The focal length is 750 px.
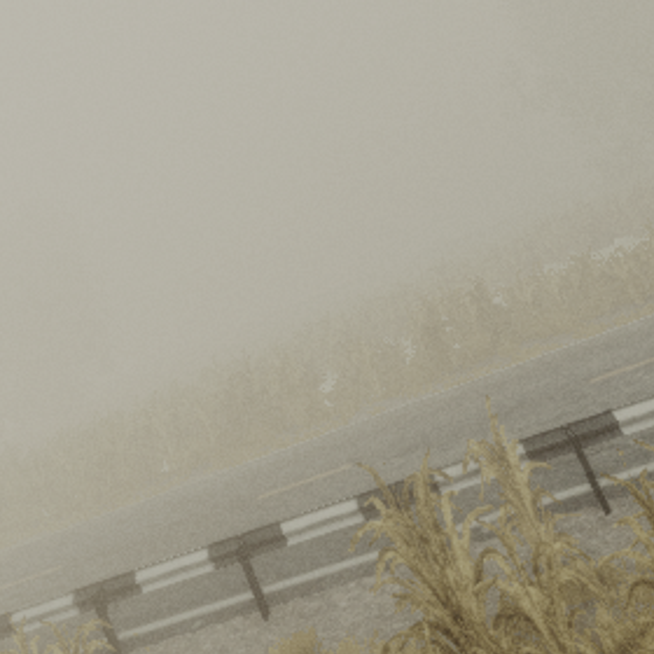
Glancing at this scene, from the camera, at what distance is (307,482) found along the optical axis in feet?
44.5

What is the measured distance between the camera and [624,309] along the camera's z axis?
729 inches

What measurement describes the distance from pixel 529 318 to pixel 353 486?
9443mm

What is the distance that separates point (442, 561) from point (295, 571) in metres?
4.47

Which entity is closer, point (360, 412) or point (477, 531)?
point (477, 531)

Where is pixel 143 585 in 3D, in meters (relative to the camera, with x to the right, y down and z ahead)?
(-2.45, 3.27, 10.09)

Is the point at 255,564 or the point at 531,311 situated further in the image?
the point at 531,311

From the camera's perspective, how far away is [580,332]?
17595 mm

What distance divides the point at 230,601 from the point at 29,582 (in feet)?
19.7

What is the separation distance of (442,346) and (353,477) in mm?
7106

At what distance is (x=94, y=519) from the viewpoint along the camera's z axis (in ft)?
58.3

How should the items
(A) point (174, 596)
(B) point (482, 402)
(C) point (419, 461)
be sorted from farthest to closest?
(B) point (482, 402) → (C) point (419, 461) → (A) point (174, 596)

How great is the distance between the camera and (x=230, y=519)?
43.3 feet

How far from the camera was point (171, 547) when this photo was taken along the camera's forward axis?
42.4ft

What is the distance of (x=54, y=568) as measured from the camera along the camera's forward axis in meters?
14.4

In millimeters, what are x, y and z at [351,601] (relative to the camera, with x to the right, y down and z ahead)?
(178, 3040, 9306)

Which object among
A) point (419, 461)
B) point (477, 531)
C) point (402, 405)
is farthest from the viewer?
point (402, 405)

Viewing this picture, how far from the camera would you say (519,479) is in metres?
7.83

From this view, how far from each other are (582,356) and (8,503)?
1747 cm

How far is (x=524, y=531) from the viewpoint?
7799 mm

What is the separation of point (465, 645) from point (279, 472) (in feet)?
30.3

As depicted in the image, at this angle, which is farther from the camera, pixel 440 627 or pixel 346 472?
pixel 346 472
